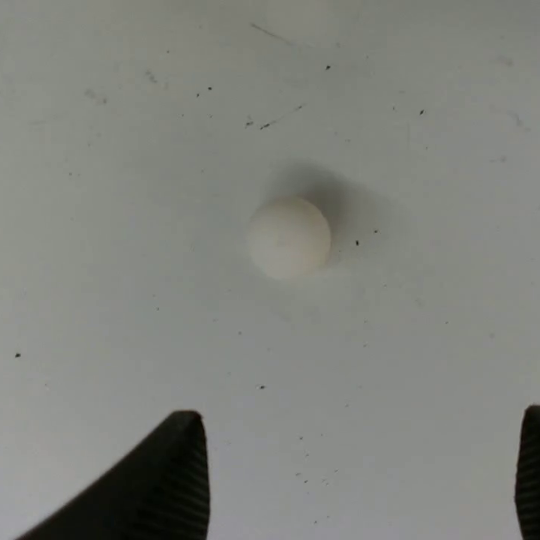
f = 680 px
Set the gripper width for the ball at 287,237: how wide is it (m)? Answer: 0.043 meters.
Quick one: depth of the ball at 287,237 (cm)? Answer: 34.2 centimeters.
